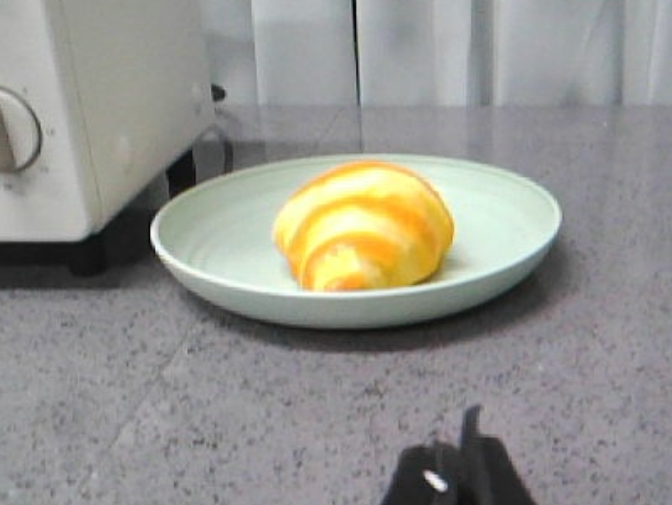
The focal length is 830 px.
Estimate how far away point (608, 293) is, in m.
0.386
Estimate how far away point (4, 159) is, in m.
0.352
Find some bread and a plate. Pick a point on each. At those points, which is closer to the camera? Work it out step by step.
Bread: pixel (365, 225), depth: about 35.2 cm
Plate: pixel (505, 238), depth: about 43.0 cm
Compare the depths: 35.2 < 43.0
Closer to the camera: bread
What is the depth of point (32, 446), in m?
0.281
